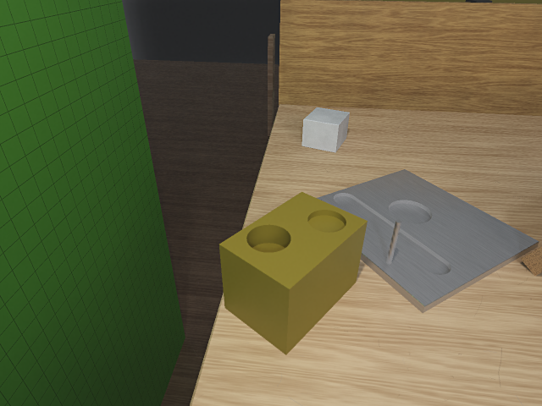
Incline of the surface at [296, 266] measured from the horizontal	0°
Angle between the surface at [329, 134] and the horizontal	90°
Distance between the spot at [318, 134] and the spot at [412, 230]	24.3 centimetres
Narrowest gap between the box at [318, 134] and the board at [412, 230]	10.4 centimetres
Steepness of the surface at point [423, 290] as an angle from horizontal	0°
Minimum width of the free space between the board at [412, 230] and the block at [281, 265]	2.6 centimetres
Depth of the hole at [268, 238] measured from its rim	2.0 centimetres
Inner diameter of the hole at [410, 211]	5.0 centimetres
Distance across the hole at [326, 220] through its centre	3.3 centimetres
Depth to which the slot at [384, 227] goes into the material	0.5 centimetres
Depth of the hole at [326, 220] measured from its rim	0.6 centimetres
